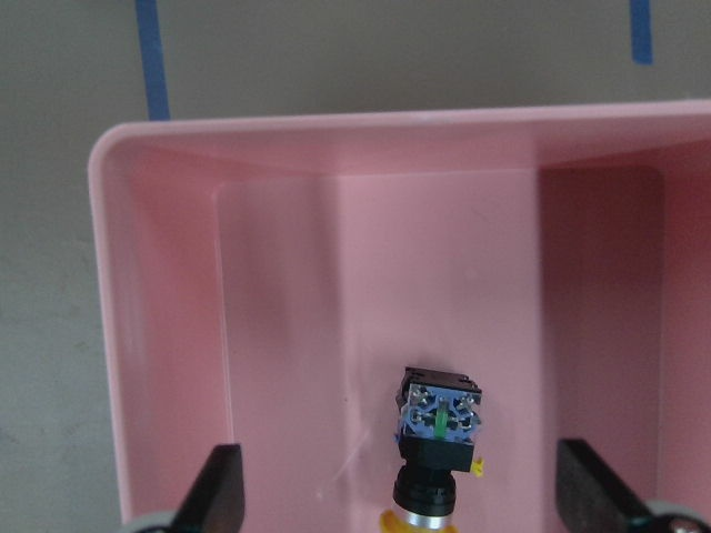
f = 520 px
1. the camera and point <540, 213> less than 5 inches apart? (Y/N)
N
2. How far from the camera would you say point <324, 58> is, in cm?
The camera is 24.2 centimetres from point <324, 58>.
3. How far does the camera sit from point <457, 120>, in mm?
Close to 149 millimetres.
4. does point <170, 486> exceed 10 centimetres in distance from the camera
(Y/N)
Y
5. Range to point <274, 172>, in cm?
The camera is 23.1 centimetres from point <274, 172>.
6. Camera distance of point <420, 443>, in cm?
It's about 23.0 centimetres away.
